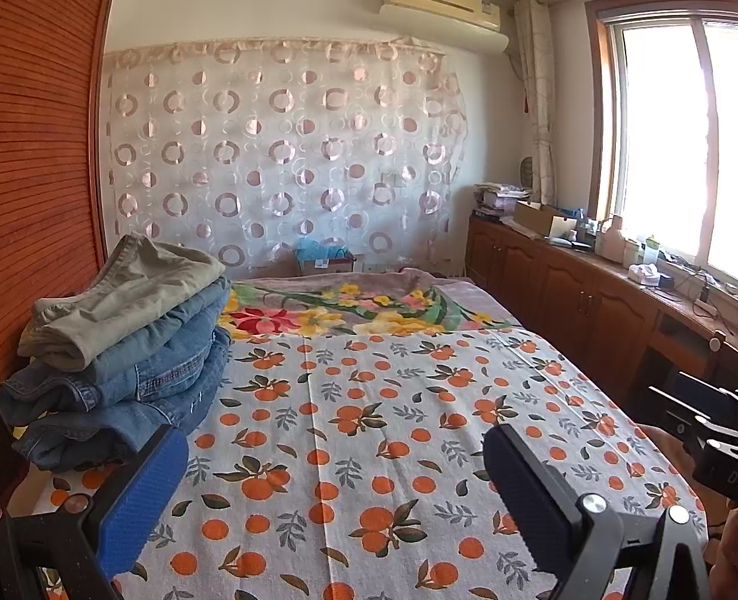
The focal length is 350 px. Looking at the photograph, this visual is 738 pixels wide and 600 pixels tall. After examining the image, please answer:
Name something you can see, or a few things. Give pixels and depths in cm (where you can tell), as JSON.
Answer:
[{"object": "slatted wooden wardrobe", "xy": [17, 175]}, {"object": "orange-print sheet", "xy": [373, 394], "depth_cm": 41.1}]

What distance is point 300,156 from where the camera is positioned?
1.991m

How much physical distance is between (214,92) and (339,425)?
210.2 cm

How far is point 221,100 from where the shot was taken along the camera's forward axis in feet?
5.647

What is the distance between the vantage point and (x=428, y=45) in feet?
6.287

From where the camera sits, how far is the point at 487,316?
52.79 inches

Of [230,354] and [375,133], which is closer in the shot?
[230,354]

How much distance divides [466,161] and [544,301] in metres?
1.133

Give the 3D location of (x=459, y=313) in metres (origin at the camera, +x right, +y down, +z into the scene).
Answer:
(0.351, 0.048, 1.340)

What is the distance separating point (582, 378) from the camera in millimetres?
468

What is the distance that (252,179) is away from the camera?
6.420 feet

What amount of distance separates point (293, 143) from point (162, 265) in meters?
1.848

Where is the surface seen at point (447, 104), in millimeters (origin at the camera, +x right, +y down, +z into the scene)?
(552, -1323, 2087)

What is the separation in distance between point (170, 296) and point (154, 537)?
216 mm

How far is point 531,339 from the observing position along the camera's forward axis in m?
0.580

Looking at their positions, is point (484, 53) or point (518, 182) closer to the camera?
point (484, 53)

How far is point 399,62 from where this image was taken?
190.9 centimetres

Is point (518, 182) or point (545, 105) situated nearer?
point (545, 105)
